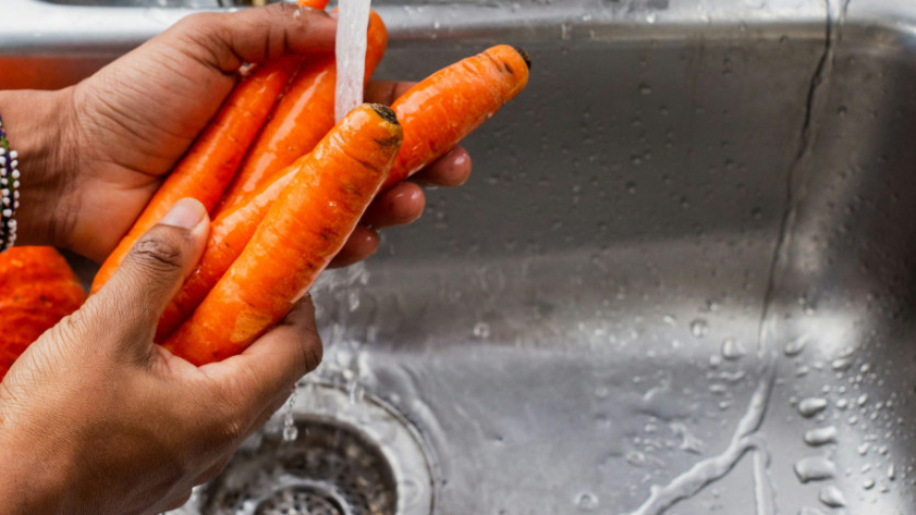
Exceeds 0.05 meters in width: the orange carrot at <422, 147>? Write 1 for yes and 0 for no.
0

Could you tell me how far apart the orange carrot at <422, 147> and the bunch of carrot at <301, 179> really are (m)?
It's about 0.063 meters.

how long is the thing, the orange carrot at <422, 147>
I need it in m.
About 0.173 meters, I think.

